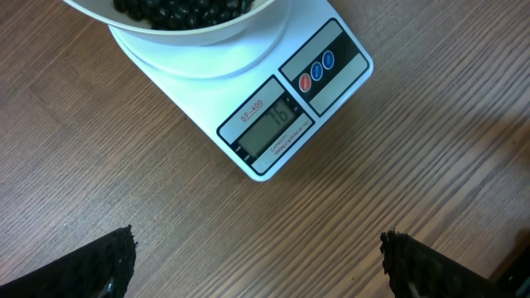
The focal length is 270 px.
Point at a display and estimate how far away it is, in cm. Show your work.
Location: (278, 117)
Opposite edges: (245, 150), (288, 107)
Apparent size = sqrt((288 - 245)**2 + (150 - 107)**2) = 61 px
Actual size ~ 5.1 cm
Distance = focal length * actual size / apparent size = 270 * 5.1 / 61 = 22.6 cm
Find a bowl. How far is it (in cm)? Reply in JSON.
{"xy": [207, 32], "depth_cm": 13.8}
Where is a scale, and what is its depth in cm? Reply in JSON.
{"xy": [260, 86], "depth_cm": 22.1}
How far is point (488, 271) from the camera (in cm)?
28.5
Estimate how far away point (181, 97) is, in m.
0.212
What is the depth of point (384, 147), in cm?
26.3
